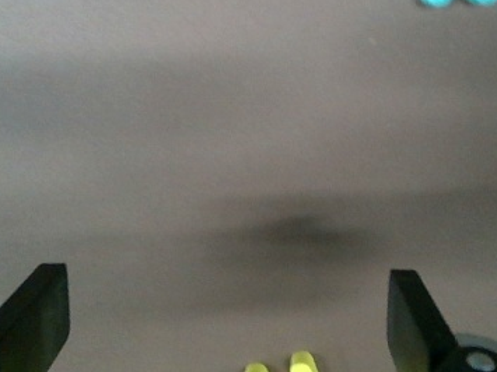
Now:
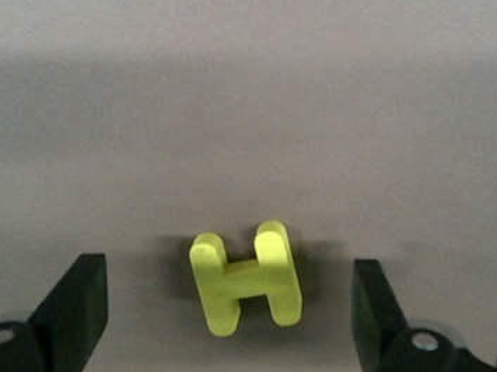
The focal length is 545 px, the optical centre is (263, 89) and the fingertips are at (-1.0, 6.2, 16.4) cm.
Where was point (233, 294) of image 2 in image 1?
out of view
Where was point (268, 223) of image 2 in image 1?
[299, 353]
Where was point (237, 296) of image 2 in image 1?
out of view
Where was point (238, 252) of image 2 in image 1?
out of view
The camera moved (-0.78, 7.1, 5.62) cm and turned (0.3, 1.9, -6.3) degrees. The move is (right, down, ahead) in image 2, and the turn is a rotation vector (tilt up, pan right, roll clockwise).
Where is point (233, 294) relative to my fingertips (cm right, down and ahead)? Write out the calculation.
Match in image 1: out of view, so can't triangulate
Estimated depth ≈ 16.4 cm
Right of the camera = (x − centre x) × depth / focal length = (233 − 263) × 16.4 / 545 = -0.9 cm
Down from the camera = (y − centre y) × depth / focal length = (294 − 89) × 16.4 / 545 = 6.2 cm
Offset = (right, down, depth) − fingertips = (-0.9, 6.2, 16.4) − (-1.0, 6.2, 16.4) = (0.1, 0.0, 0.0) cm
Between the fingers? yes
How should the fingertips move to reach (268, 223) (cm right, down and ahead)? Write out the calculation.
Match in image 1: (299, 353)
Lens distortion: small
Corrected for the turn = (299, 353) rotated by (-0.3, -1.9, 6.3) degrees = (252, 358)
Shift in y = 358 − 223 = 135 px
Pixels from centre = 358 − 89 = 269 px
Depth = (focal length × move down − pixels from centre × move ahead) / shift = (545 × 7.1 − 269 × 5.62) / 135 = (3869.5 − 1511.78) / 135 = 2357.72 / 135 = 17.5 cm
Right of the camera = (x − centre x) × depth / focal length = (268 − 263) × 17.5 / 545 = 0.2 cm
Down from the camera = (y − centre y) × depth / focal length = (223 − 89) × 17.5 / 545 = 4.3 cm
Offset = (right, down, depth) − fingertips = (0.2, 4.3, 17.5) − (-1.0, 6.2, 16.4) = (1.2, -1.9, 1.1) cm
Between the fingers? no
